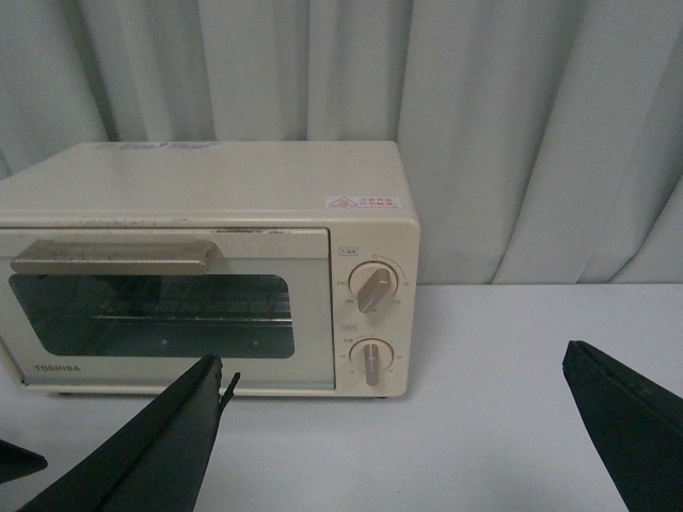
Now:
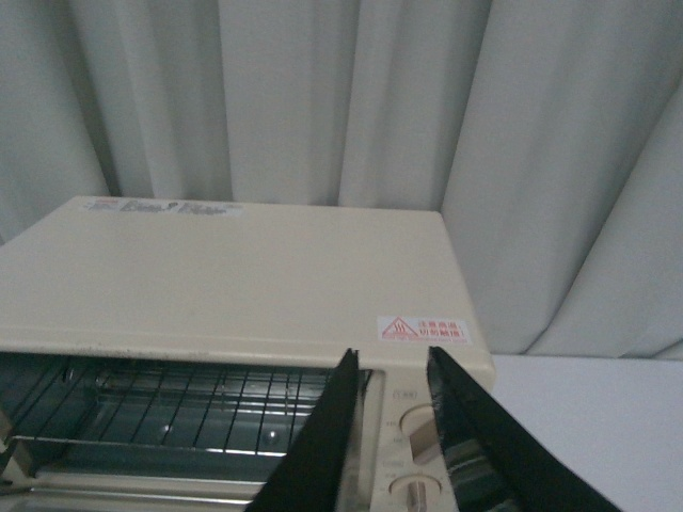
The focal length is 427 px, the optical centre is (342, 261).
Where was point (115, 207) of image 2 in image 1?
[114, 147]
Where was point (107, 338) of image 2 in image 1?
[107, 214]
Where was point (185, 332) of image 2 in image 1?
[169, 209]
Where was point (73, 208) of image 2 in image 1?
[78, 150]
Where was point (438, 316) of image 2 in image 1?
[377, 195]
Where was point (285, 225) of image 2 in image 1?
[259, 153]
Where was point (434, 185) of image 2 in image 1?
[389, 118]
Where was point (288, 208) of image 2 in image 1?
[263, 143]
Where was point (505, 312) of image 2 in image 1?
[465, 239]
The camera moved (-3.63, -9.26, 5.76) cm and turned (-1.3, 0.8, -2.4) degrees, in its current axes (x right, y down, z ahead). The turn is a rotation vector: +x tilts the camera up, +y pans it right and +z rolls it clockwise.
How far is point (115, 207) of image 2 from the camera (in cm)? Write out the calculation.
Same point in image 1: (114, 147)
Lens distortion: small
With the camera's turn undone = (114, 147) rotated by (1.3, -0.8, 2.4) degrees = (110, 126)
Shift in y = 126 - 207 = -81 px
Pixels from centre = 126 - 261 = -135 px
Depth = (focal length × move down - pixels from centre × move ahead) / shift = (427 × (-9.26) - (-135) × 5.76) / (-81) = (-3954.02 - (-777.6)) / (-81) = -3176.42 / (-81) = 39.2 cm
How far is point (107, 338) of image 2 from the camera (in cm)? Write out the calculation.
Same point in image 1: (107, 214)
Lens distortion: small
With the camera's turn undone = (107, 214) rotated by (1.3, -0.8, 2.4) degrees = (101, 194)
Shift in y = 194 - 338 = -144 px
Pixels from centre = 194 - 261 = -67 px
Depth = (focal length × move down - pixels from centre × move ahead) / shift = (427 × (-9.26) - (-67) × 5.76) / (-144) = (-3954.02 - (-385.92)) / (-144) = -3568.1 / (-144) = 24.8 cm
